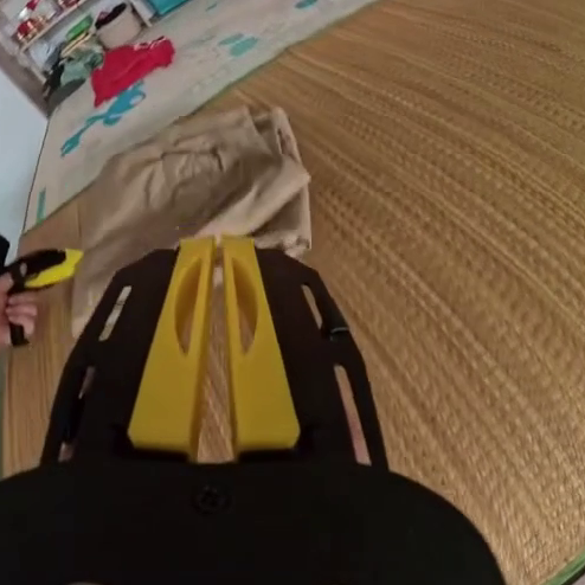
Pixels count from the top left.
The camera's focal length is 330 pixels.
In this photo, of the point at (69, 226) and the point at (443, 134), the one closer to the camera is the point at (443, 134).
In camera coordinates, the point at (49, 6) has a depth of 1250 mm.
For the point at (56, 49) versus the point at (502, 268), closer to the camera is the point at (502, 268).
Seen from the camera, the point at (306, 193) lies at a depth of 485 mm.
